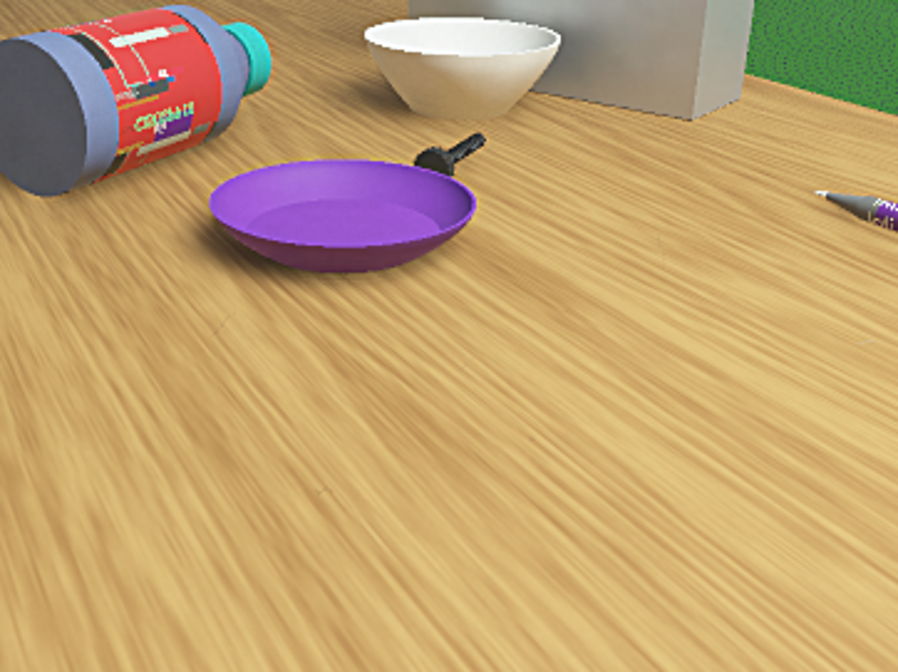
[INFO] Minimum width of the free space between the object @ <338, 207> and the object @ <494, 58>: 93 millimetres
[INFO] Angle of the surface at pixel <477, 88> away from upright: 34°
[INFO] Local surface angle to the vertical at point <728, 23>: 0°
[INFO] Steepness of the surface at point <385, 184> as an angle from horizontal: 45°
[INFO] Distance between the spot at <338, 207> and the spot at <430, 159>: 44 millimetres
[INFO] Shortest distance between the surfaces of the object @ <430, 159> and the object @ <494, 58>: 39 millimetres
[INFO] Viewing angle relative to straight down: 64°
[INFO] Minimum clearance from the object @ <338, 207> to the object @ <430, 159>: 19 millimetres
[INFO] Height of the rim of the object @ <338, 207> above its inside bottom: 11 millimetres
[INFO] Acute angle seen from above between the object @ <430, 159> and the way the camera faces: 23°
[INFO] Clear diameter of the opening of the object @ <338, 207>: 80 millimetres
